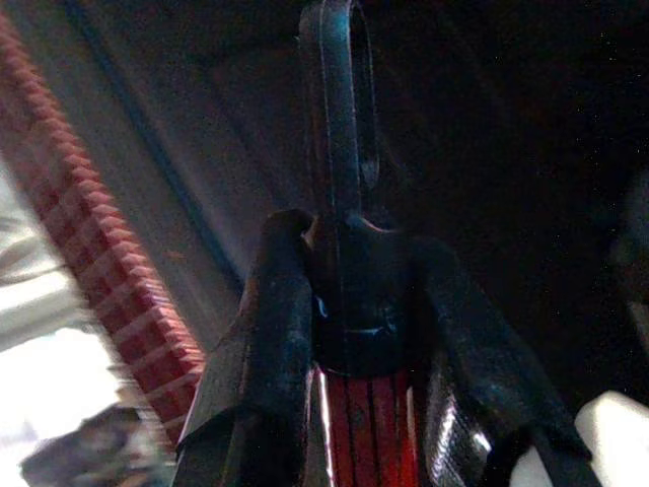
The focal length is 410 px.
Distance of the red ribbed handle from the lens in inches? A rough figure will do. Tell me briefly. Somewhere near 3 in.
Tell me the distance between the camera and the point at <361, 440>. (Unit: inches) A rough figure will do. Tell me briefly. It's 3 in away.
